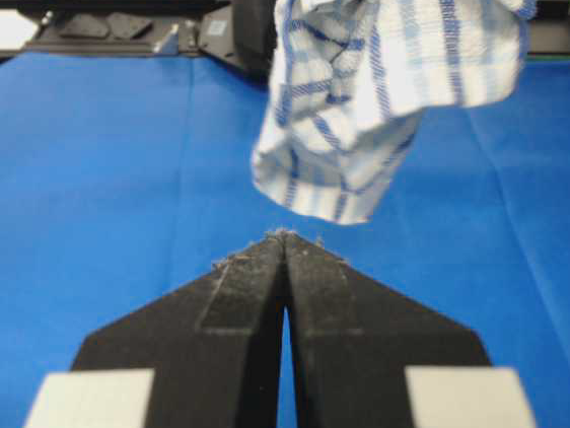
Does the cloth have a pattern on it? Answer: Yes, blue checked lines.
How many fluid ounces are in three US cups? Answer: Three US cups is 24 US fluid ounces.
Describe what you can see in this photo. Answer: A white cloth with blue checked lines hangs in the air at the top of the view, above a surface covered in plain blue material. The dark jaws of a gripper reach in from the bottom, with a pale patch on each side. Some dark and grey items are visible along the far edge.
I'd like to know the distance between the blue sheet @ <89, 173> and point <514, 310>. Answer: The distance from the blue sheet @ <89, 173> to point <514, 310> is 374 millimeters.
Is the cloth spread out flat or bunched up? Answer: Bunched up, with loose folds.
In this picture, how far from the camera is the blue sheet @ <89, 173>? Answer: The distance from the camera to the blue sheet @ <89, 173> is 588 millimeters.
how far is point <181, 115> from point <3, 158> in real life Answer: Going straight from point <3, 158> to point <181, 115> covers 172 millimeters.
Farther one, point <514, 310> or point <0, 390>? Answer: Between point <514, 310> and point <0, 390>, the greater distance from the camera belongs to point <514, 310>.
